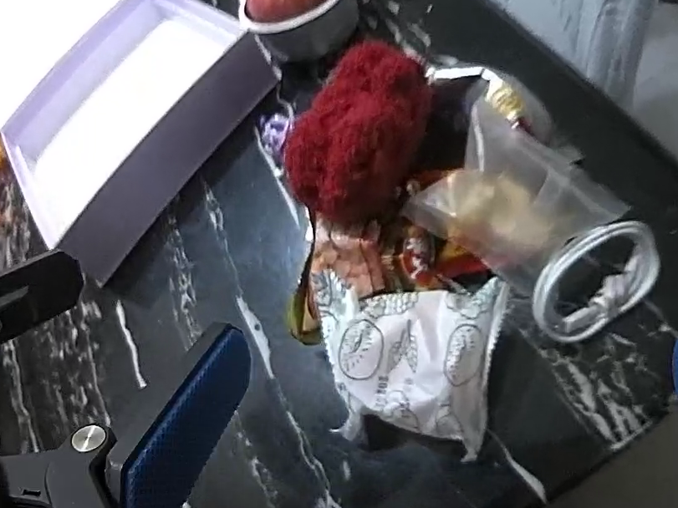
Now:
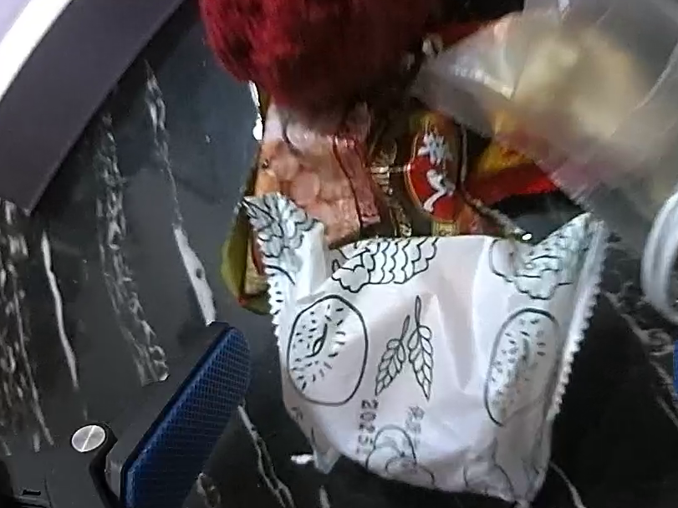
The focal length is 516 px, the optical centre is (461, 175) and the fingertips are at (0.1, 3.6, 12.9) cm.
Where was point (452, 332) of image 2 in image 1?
[427, 337]
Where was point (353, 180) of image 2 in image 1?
[370, 263]
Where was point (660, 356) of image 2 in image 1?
[555, 365]
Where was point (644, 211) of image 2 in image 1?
[533, 277]
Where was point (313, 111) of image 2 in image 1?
[347, 224]
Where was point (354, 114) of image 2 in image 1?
[371, 226]
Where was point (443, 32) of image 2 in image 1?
[419, 177]
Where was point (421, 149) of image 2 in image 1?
[408, 246]
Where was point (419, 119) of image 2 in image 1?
[407, 229]
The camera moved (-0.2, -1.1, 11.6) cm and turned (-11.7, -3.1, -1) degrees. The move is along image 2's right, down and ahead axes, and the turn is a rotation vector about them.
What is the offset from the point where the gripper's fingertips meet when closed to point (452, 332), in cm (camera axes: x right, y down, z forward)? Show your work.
Match in image 1: (427, 337)
Lens distortion: small
With the camera's turn undone = (427, 337) rotated by (11.7, 3.1, 1) degrees = (454, 226)
Shift in y = 226 - 332 = -106 px
Pixels from centre = 226 - 175 = 51 px
Depth = (focal length * move down - pixels from centre * move ahead) / shift = (516 * (-1.1) - 51 * 11.6) / (-106) = (-567.6 - 591.6) / (-106) = -1159.2 / (-106) = 10.9 cm
Right of the camera = (x - centre x) * depth / focal length = (452 - 461) * 10.9 / 516 = -0.2 cm
Down from the camera = (y - centre y) * depth / focal length = (332 - 175) * 10.9 / 516 = 3.3 cm
From the fingertips = (right, down, depth) - fingertips = (-0.2, 3.3, 10.9) - (0.1, 3.6, 12.9) = (-0.3, -0.3, -2.0) cm
Between the fingers? yes
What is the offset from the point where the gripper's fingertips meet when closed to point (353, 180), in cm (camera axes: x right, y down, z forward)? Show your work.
Match in image 1: (370, 263)
Lens distortion: small
With the camera's turn undone = (370, 263) rotated by (11.7, 3.1, 1) degrees = (399, 155)
Shift in x = 399 - 353 = 46 px
Pixels from centre = 399 - 461 = -62 px
Depth = (focal length * move right - pixels from centre * move ahead) / shift = (516 * (-0.2) - (-62) * 11.6) / 46 = (-103.2 - (-719.2)) / 46 = 616 / 46 = 13.4 cm
Right of the camera = (x - centre x) * depth / focal length = (353 - 461) * 13.4 / 516 = -2.8 cm
Down from the camera = (y - centre y) * depth / focal length = (180 - 175) * 13.4 / 516 = 0.1 cm
From the fingertips = (right, down, depth) - fingertips = (-2.8, 0.1, 13.4) - (0.1, 3.6, 12.9) = (-2.9, -3.5, 0.5) cm
Between the fingers? no
